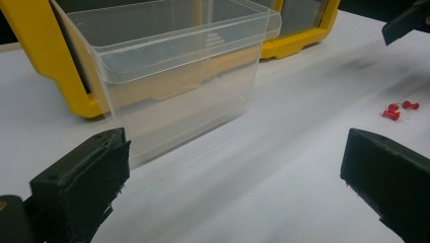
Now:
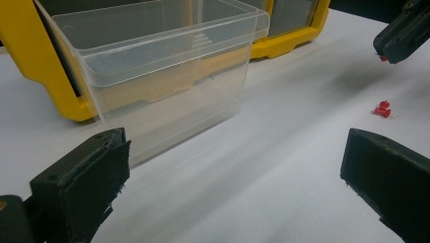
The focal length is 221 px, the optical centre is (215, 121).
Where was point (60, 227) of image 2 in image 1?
on the gripper
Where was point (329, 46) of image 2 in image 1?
[337, 47]
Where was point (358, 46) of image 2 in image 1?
[367, 47]
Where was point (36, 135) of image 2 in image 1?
[46, 130]
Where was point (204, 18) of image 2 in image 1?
[213, 18]
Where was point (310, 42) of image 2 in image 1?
[318, 43]
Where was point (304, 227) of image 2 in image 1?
[311, 228]
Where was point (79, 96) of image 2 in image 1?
[89, 93]
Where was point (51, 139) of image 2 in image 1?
[61, 134]
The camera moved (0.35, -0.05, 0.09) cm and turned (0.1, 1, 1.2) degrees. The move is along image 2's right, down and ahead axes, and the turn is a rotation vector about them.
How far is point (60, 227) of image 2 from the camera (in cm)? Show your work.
Match in image 1: it moves with the camera, so can't triangulate
Depth by eye ~ 5.4 cm
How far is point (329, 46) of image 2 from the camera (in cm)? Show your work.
Match in image 1: (337, 47)
Lens distortion: small
Corrected for the turn = (337, 47) rotated by (-0.1, -1, -1.2) degrees = (330, 46)
Shift in x = 330 - 329 = 1 px, too small to triangulate
Depth by eye ~ 37.0 cm
